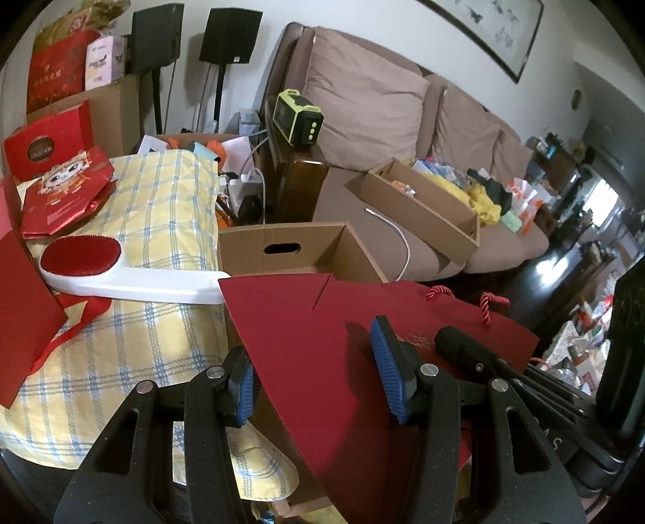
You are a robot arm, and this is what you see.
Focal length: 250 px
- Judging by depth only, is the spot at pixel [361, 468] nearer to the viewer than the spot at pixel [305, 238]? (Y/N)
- Y.
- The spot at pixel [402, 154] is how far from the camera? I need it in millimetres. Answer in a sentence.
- The spot at pixel [402, 154] is at a depth of 880 millimeters.
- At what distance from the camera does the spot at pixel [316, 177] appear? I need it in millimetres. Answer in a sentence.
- The distance from the camera to the spot at pixel [316, 177] is 442 millimeters.
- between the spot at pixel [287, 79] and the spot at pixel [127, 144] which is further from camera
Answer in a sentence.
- For the spot at pixel [287, 79] versus the spot at pixel [127, 144], the deeper object is the spot at pixel [287, 79].
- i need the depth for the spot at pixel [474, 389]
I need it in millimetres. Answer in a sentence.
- In camera coordinates, the spot at pixel [474, 389] has a depth of 67 millimeters.
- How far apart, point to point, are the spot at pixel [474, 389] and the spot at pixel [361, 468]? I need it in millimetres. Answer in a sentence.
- Taking depth into account, the spot at pixel [474, 389] and the spot at pixel [361, 468] are 50 millimeters apart.
